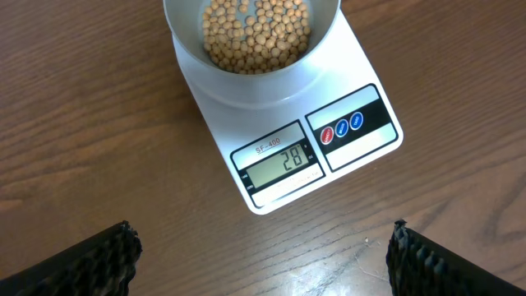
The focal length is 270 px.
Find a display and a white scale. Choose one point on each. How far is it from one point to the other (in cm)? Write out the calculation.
Display: pixel (289, 159), depth ≈ 23.2 cm
White scale: pixel (297, 141), depth ≈ 23.2 cm
Difference in the image plane ≈ 1.8 cm
Depth difference = 23.2 − 23.2 = 0.0 cm
Distance = √(difference in the image plane² + depth difference²) = √(1.8² + 0.0²) = 1.8 cm
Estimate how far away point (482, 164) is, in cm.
24.4
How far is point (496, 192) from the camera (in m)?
0.24
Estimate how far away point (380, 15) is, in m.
0.26
